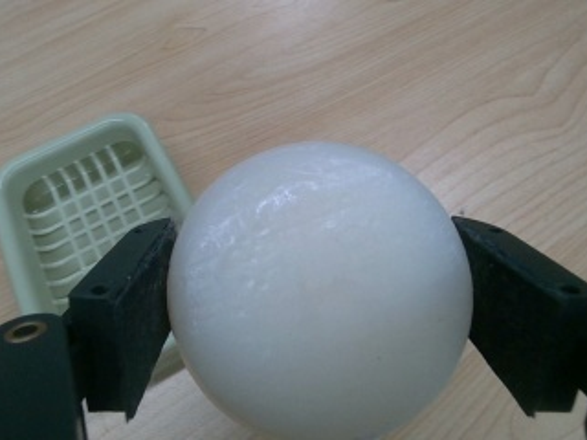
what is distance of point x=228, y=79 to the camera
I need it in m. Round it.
About 0.25m from the camera.
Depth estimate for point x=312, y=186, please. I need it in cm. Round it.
The camera is 8cm from point x=312, y=186.
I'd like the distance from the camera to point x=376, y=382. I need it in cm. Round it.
I'd say 7cm.
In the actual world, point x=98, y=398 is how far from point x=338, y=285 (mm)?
Approximately 47mm.
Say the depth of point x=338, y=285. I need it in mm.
Depth: 74mm.
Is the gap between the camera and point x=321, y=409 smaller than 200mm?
Yes
